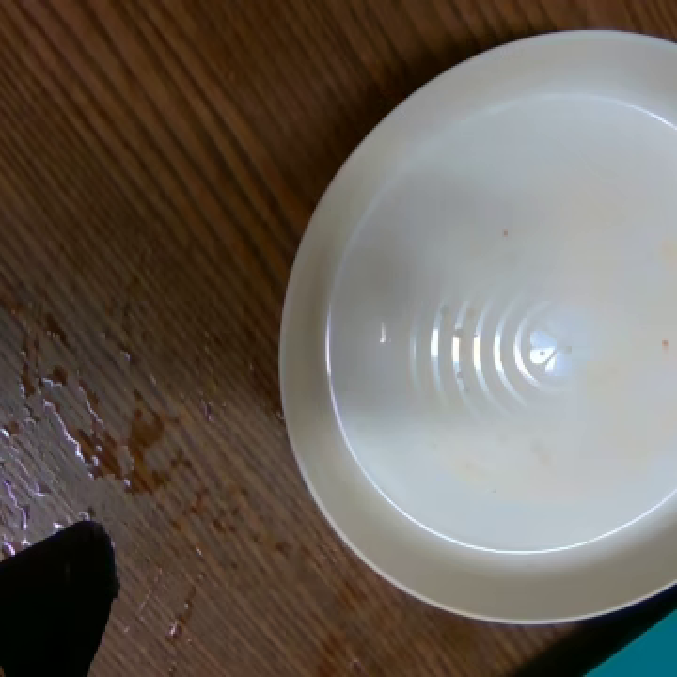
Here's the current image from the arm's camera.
Give me the range from the camera to the plate seen at (x=566, y=294). Use centimetres. Roughly is fine. Number only.
21
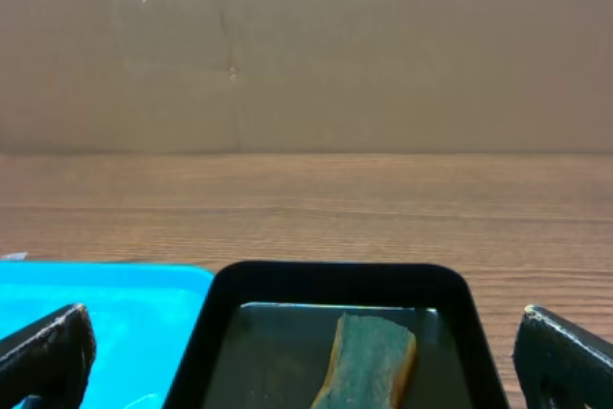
Give me the range from the camera to the sponge seen at (x=374, y=344). Use centimetres. Roughly is fine. Number only.
28
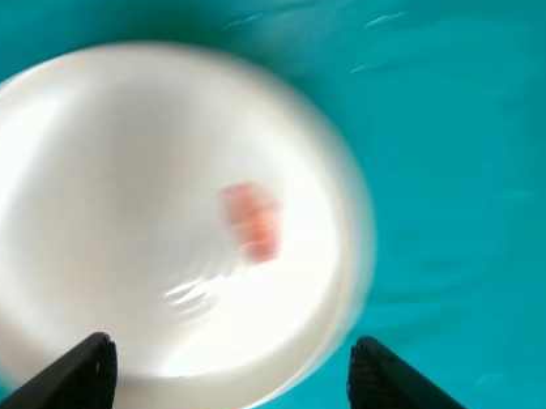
Give me the range from the camera to the smeared white plate seen at (x=79, y=241). Use centimetres. Roughly is fine. Number only.
20
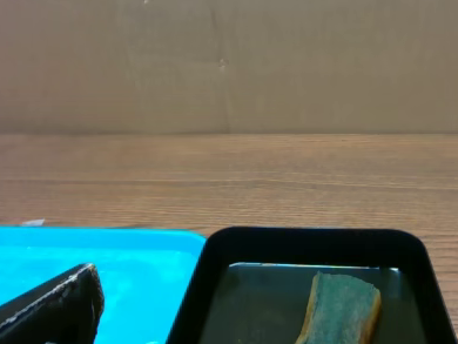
Give me the range from the camera to the black tray seen at (x=240, y=318). Use centimetres. Roughly is fine. Number only.
31
